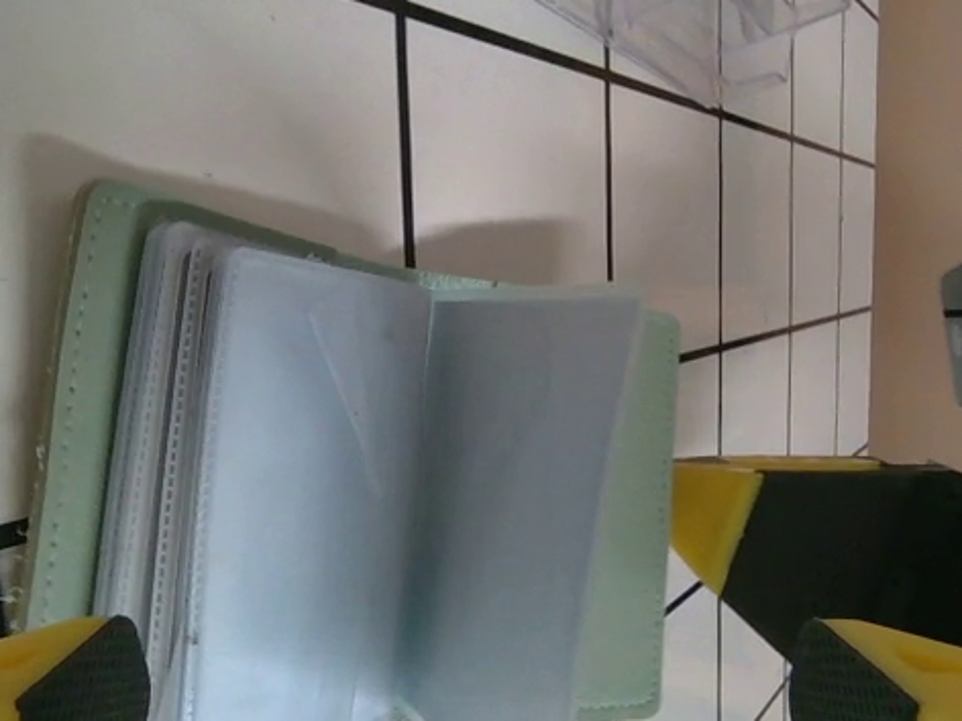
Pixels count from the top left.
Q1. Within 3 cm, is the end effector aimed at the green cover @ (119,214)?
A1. No

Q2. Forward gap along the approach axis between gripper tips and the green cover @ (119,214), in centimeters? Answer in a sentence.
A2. Measured along the approach axis, the fingertips are short of the green cover @ (119,214) by 6.4 cm.

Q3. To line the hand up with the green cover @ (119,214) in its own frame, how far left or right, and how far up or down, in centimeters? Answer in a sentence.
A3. Aligning the claw with the green cover @ (119,214) in the gripper frame takes 5.9 cm left and 3.4 cm up.

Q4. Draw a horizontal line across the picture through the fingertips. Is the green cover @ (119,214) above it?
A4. Yes.

